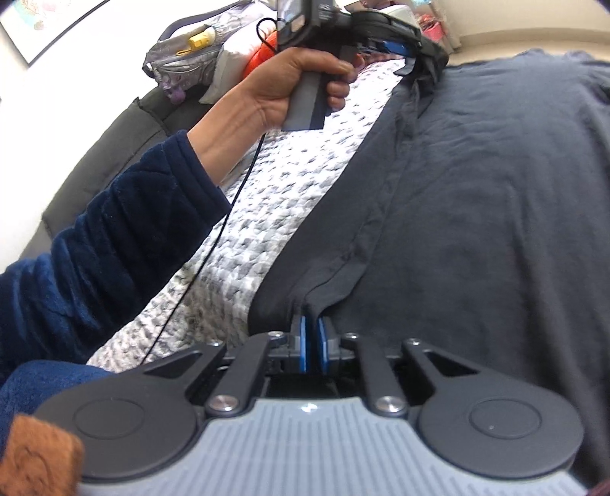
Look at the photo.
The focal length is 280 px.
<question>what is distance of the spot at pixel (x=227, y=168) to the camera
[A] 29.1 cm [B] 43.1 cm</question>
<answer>A</answer>
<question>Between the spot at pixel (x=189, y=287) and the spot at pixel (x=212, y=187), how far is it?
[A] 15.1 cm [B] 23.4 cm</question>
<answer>B</answer>
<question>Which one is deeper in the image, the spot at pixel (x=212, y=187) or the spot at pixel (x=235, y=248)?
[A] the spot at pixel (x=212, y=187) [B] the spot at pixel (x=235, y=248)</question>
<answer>B</answer>
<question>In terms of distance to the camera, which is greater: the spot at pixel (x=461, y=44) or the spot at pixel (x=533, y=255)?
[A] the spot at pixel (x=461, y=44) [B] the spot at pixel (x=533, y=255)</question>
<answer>A</answer>
